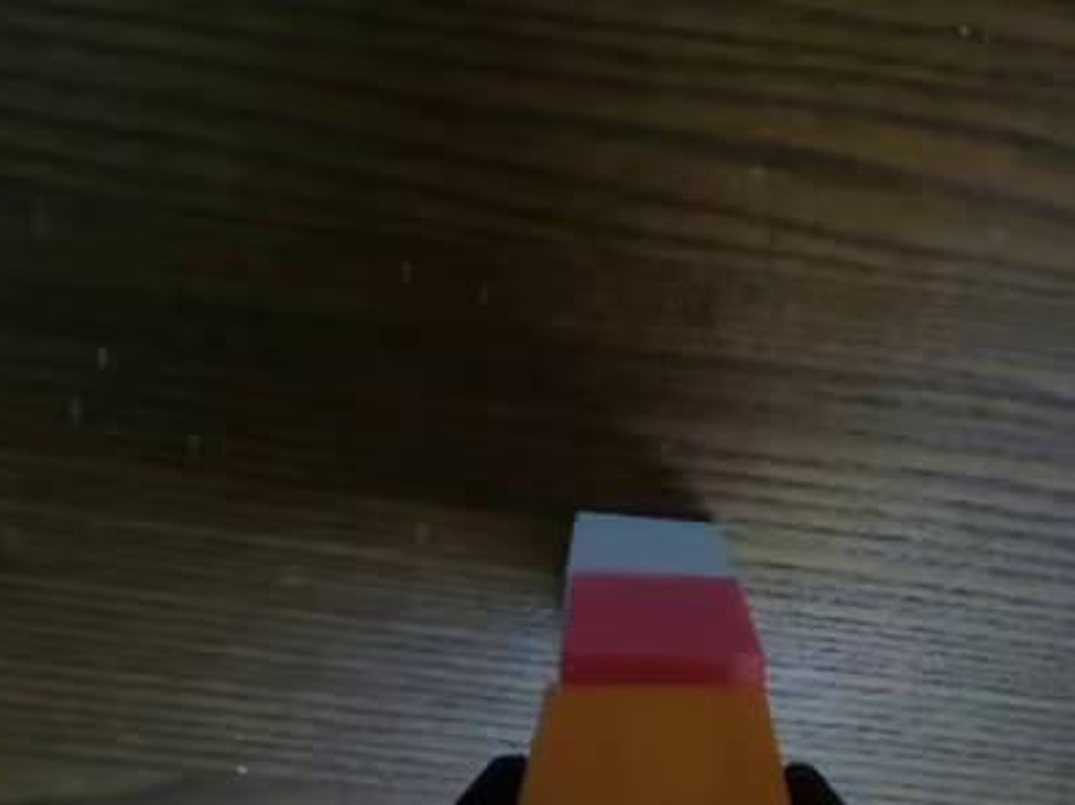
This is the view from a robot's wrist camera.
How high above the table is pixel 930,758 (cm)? About 0.0 cm.
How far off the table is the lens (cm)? About 15.2 cm.
